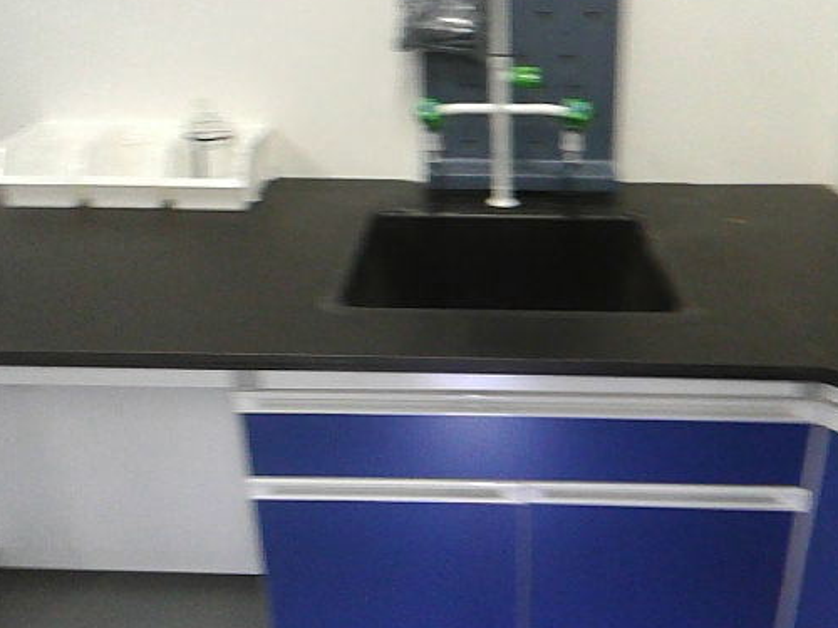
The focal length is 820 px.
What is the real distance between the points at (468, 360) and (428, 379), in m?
0.072
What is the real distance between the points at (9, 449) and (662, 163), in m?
1.411
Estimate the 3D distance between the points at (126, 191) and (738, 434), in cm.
116.5
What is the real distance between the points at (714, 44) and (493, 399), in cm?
92.6
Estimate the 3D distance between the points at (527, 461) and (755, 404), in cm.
32.5
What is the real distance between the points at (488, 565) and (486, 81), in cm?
83.8
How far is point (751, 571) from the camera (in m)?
1.257
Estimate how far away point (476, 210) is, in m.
1.556
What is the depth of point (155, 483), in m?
1.631
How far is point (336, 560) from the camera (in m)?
1.250
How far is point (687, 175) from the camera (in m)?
1.724
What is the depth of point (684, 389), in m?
1.119
